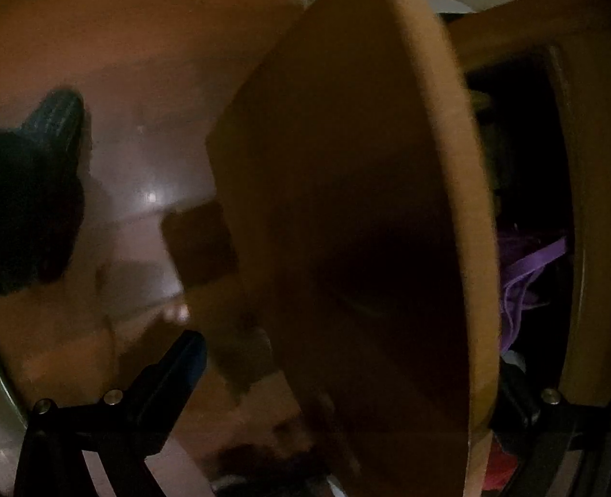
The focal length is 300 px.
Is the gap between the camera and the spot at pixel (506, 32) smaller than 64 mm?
No
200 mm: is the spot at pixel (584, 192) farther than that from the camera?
No
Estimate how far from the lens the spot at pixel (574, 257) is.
124 mm
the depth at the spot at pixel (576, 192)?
110 mm
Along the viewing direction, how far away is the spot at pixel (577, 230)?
116 mm
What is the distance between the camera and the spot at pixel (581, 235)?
113 mm
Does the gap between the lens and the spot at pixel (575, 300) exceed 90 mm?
Yes
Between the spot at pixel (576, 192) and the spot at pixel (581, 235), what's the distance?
25 mm
